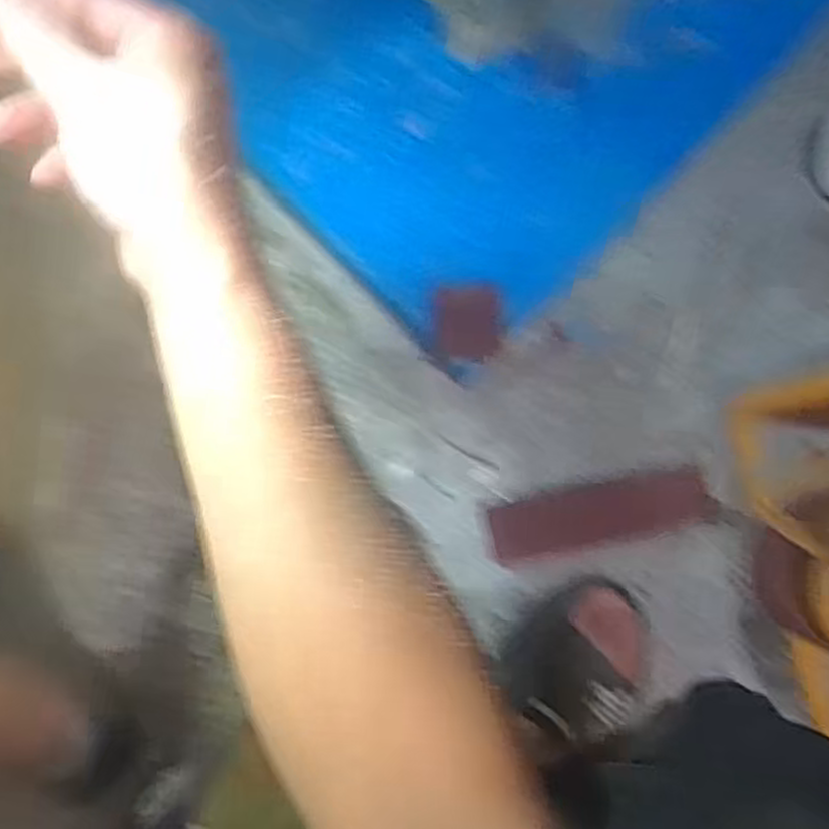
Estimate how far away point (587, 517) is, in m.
0.724
